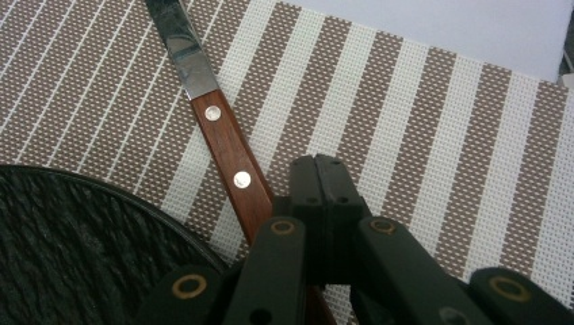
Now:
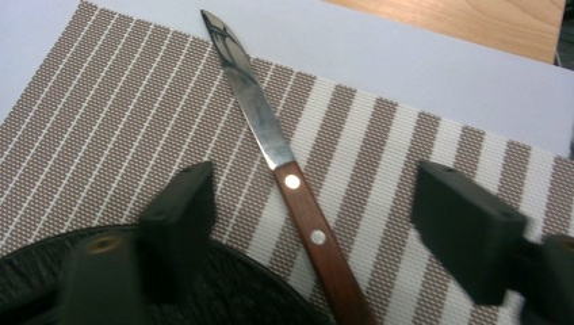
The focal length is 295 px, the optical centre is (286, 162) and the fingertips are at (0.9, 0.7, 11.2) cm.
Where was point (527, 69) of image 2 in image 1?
out of view
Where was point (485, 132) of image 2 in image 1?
[456, 54]
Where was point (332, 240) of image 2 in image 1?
[259, 182]
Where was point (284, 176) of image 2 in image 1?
[204, 108]
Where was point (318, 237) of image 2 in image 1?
[243, 180]
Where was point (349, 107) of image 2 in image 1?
[292, 28]
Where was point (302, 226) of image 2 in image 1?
[223, 168]
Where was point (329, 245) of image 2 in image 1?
[256, 189]
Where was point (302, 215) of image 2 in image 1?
[223, 155]
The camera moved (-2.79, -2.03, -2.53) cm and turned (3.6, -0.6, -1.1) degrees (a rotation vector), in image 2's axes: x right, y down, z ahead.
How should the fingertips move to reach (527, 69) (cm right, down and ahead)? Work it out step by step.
In image 1: out of view, so can't triangulate
Estimated depth ≈ 15.6 cm
Right of the camera ≈ 12.9 cm
Down from the camera ≈ -4.9 cm
Offset = (right, down, depth) − fingertips = (12.9, -4.9, 15.6) − (0.9, 0.7, 11.2) = (12.0, -5.6, 4.4) cm
Between the fingers? no
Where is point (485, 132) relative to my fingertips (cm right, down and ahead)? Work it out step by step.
In image 1: (456, 54)
Lens distortion: small
Without the rotation = (456, 54) rotated by (-3.6, 0.6, 1.1) degrees = (458, 77)
Parallax in y = 77 − 132 = -55 px
Pixels from centre = 77 − 162 = -85 px
Depth = (focal length × move down − pixels from centre × move ahead) / parallax = (295 × (-2.03) − (-85) × (-2.53)) / (-55) = (-598.85 − 215.05) / (-55) = -813.9 / (-55) = 14.8 cm
Right of the camera = (x − centre x) × depth / focal length = (485 − 286) × 14.8 / 295 = 10.0 cm
Down from the camera = (y − centre y) × depth / focal length = (132 − 162) × 14.8 / 295 = -1.5 cm
Offset = (right, down, depth) − fingertips = (10.0, -1.5, 14.8) − (0.9, 0.7, 11.2) = (9.1, -2.2, 3.6) cm
Between the fingers? no
